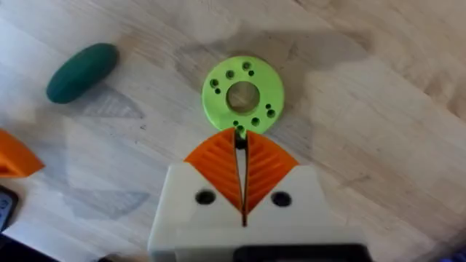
the vegetable at <82, 72> camera distance ... 267 millimetres
longest side of the vegetable at <82, 72> ... 88 millimetres
